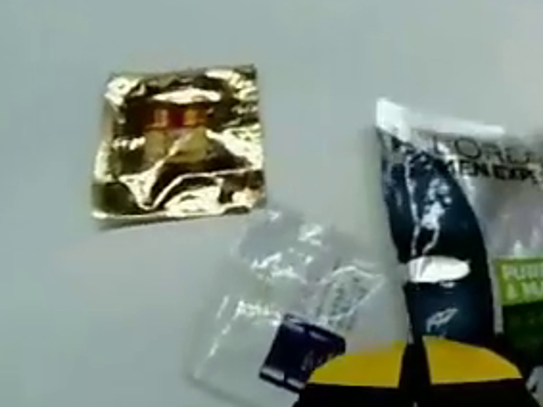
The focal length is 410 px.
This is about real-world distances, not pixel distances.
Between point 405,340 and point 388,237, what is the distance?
0.037 m

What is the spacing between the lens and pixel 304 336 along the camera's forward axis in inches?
4.85

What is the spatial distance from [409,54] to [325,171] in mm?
77

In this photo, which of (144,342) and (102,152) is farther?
(102,152)

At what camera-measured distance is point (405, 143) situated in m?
0.151

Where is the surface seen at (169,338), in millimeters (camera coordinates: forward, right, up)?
(121, -34, -42)

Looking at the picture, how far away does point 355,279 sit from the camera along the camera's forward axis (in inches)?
5.16

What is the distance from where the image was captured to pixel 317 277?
5.16 inches

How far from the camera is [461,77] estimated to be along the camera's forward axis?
0.169 meters

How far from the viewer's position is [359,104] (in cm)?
15.9

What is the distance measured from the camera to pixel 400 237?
0.136 m

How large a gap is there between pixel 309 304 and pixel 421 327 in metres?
0.037

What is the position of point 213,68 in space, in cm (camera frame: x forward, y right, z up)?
(16.2, -2.6, 5.4)

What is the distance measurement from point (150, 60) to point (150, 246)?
79mm

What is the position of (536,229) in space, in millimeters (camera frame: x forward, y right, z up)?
(136, 103, -12)

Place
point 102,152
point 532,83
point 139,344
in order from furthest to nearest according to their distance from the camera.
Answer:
point 532,83 → point 102,152 → point 139,344

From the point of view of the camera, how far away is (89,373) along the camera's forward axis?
0.115m

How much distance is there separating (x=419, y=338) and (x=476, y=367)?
4.1 centimetres

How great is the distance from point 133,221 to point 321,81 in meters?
0.093

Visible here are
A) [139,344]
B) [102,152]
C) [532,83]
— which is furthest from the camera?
[532,83]

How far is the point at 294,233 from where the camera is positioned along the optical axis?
0.448 ft

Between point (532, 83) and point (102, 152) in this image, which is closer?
point (102, 152)

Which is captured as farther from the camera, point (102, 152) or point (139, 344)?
point (102, 152)
